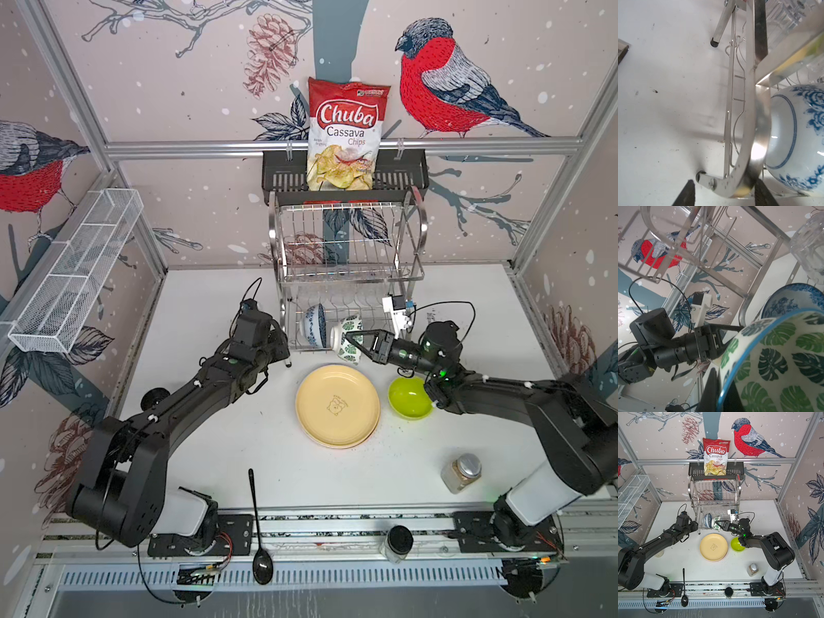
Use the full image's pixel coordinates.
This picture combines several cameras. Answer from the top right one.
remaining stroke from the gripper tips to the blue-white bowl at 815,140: 26 mm
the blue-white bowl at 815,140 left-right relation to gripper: right
